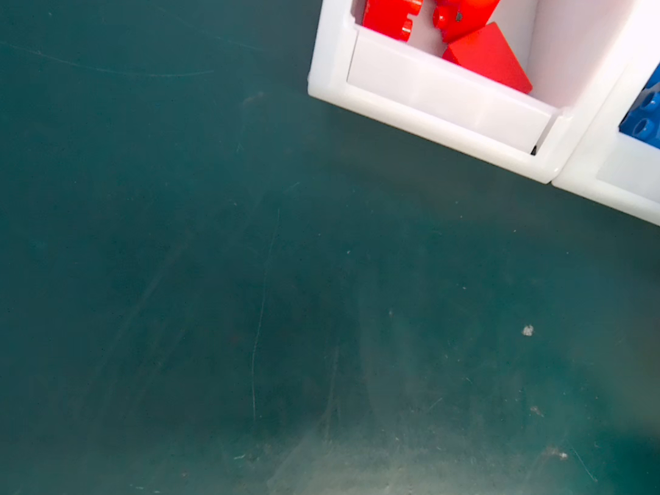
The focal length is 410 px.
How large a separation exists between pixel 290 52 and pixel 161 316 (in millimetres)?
133

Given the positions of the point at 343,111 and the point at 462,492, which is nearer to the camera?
the point at 462,492

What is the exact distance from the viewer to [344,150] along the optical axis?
0.680 ft

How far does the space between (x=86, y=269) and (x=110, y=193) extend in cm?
3.2

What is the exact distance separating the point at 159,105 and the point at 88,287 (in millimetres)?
82

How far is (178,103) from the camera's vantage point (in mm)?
203

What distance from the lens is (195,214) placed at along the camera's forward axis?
194mm

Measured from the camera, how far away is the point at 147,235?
0.19m

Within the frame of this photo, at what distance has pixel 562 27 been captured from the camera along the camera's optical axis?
0.20 meters

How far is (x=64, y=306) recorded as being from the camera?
0.18 meters

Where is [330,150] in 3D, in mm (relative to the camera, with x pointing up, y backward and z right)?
(43, -206, 1)

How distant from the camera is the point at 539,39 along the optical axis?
0.736 feet

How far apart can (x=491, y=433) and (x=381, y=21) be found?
18.7 centimetres

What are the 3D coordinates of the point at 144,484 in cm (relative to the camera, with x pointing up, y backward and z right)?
(-9.1, -16.9, -7.5)

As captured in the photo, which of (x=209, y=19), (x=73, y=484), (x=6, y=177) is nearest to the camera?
(x=73, y=484)

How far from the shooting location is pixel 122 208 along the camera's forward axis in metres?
0.19

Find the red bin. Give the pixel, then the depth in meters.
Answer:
(441, 97), 0.178 meters
